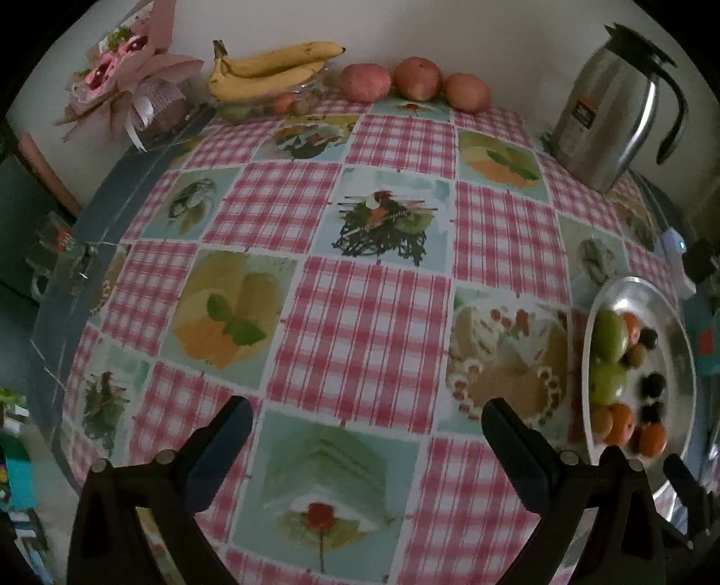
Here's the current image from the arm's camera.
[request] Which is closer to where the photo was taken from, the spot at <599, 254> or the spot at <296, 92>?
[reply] The spot at <599, 254>
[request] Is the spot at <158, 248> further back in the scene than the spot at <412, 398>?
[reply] Yes
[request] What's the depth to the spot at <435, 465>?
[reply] 16.7cm
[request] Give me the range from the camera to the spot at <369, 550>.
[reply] 14.3cm
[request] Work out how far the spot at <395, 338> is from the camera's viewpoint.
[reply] 20.1cm
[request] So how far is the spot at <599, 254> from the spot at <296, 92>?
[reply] 43.1cm
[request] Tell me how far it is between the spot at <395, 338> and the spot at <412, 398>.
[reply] 4.6cm
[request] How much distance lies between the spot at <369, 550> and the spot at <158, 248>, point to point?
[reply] 35.2cm
